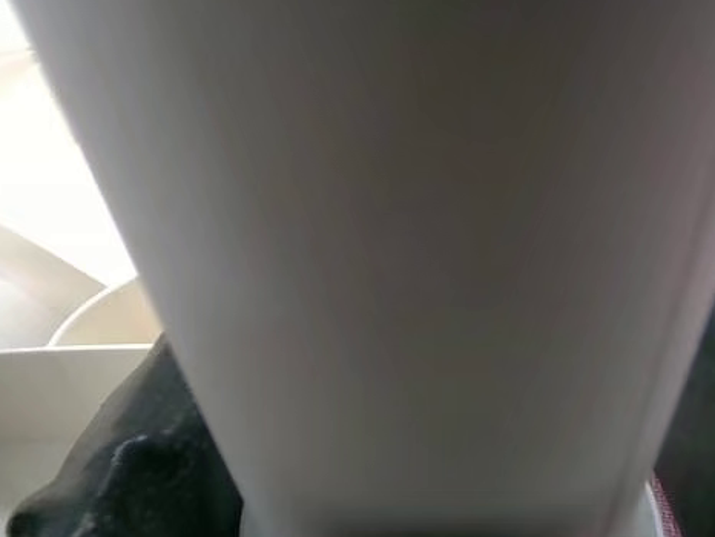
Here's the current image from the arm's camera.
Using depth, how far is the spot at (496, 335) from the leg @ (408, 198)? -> Just about 1.7 cm.
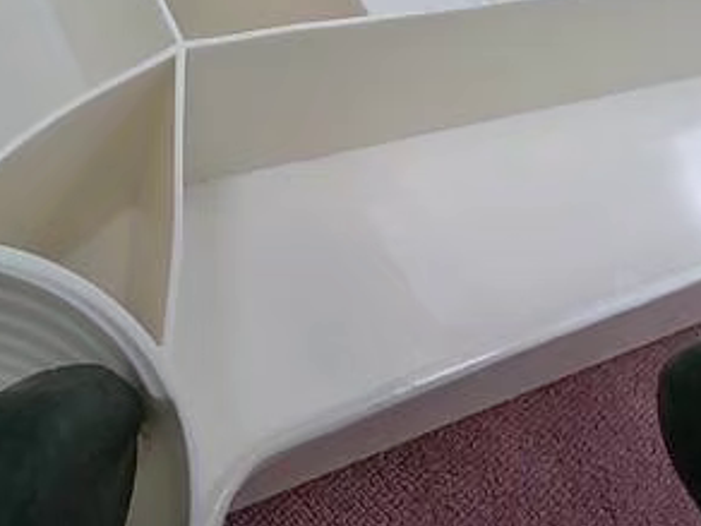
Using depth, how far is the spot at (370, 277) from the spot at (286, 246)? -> Just about 1.5 cm.
